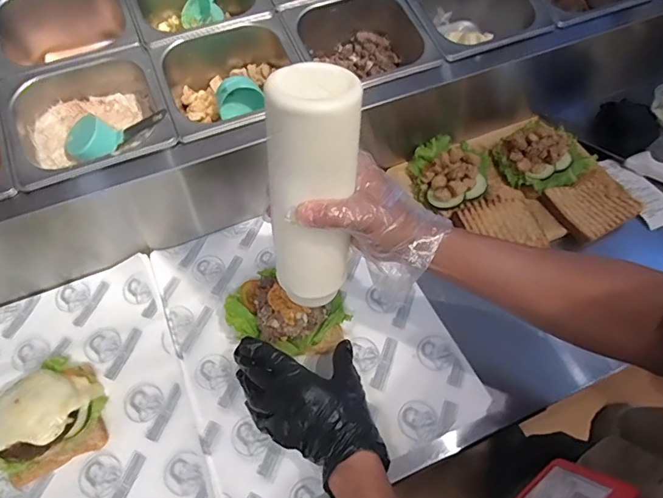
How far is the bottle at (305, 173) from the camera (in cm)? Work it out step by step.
Opposite edges: (312, 62), (312, 307)
True size ≈ 19.8 cm
Size in pixels = 307 - 62 = 245 px
Focal length ≈ 460 px
Distance from the camera = focal length × true size / size in pixels = 460 × 19.8 / 245 = 37.2 cm
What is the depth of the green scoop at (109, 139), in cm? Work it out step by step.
Opposite edges: (64, 145), (165, 113)
True size ≈ 12.4 cm
Size in pixels = √((165 - 64)² + (145 - 113)²) = 106 px
Distance from the camera = focal length × true size / size in pixels = 460 × 12.4 / 106 = 53.8 cm
